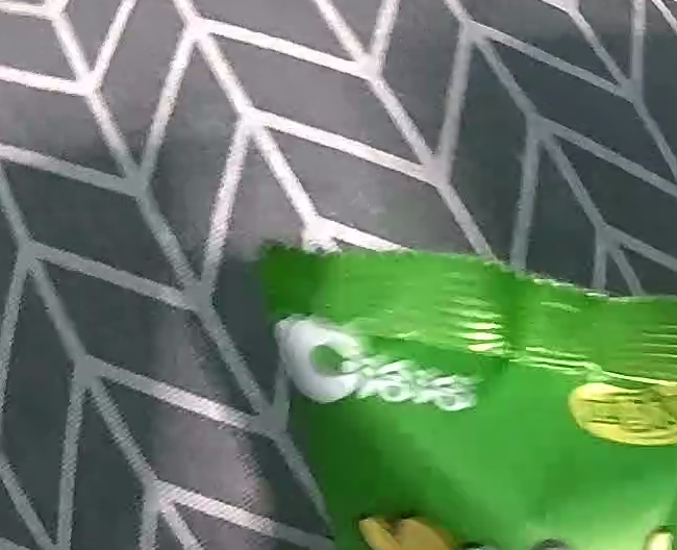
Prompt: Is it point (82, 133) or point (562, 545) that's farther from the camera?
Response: Point (82, 133) is the more distant one.

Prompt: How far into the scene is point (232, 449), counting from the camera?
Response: Close to 11.6 centimeters.

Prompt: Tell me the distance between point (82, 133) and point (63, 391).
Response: I get 5.3 centimeters.

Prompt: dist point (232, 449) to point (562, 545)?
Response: About 7.1 centimeters, straight-line.

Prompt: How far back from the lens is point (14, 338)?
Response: It's 11.9 centimeters away.

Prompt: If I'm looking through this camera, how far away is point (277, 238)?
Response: Around 12.4 centimeters.

